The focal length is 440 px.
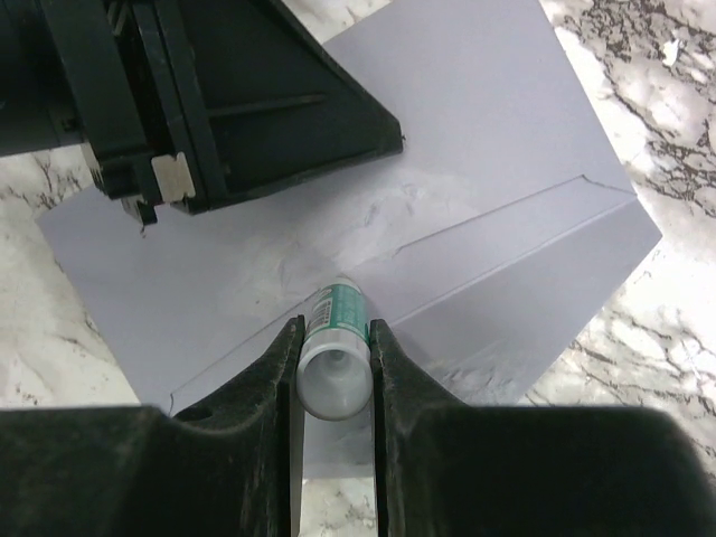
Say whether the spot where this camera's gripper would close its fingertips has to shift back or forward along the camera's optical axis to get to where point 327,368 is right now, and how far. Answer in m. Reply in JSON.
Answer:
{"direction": "back", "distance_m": 0.039}

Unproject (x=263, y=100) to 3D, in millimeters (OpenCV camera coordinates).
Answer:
(-29, -50, 128)

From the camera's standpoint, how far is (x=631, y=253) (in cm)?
17.0

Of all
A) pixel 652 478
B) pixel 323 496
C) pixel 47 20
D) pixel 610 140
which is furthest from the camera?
pixel 323 496

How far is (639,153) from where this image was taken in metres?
0.167

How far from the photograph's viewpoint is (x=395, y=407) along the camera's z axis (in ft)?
0.251

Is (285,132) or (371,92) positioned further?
(371,92)

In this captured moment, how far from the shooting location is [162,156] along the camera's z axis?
0.332ft

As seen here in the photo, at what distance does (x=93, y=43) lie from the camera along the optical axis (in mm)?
83

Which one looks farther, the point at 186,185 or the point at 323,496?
the point at 323,496

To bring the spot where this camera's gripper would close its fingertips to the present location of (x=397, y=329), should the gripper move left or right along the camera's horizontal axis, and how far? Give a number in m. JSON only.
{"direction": "right", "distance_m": 0.021}

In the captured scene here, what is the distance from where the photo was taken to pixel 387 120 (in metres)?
0.158

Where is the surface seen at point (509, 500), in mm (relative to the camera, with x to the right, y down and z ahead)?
(10, 16, 30)

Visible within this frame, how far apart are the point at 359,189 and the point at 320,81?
0.156 feet

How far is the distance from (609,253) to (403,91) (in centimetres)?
10.3

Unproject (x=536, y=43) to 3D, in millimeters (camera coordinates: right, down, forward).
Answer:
(67, -87, 166)

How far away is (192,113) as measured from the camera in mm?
106

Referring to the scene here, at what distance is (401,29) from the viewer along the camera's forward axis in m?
0.169

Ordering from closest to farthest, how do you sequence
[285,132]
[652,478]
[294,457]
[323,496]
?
[652,478]
[294,457]
[285,132]
[323,496]

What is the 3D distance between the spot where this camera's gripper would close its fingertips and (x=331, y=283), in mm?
33

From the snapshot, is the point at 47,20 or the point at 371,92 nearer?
the point at 47,20

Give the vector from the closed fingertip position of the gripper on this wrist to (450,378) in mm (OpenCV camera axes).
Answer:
(42, 25, 31)

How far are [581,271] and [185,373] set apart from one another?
17.0cm

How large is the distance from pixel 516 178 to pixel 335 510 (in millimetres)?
159

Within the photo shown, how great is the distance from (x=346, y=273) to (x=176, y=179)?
0.288 feet

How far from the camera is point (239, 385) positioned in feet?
0.293

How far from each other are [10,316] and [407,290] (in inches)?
6.95
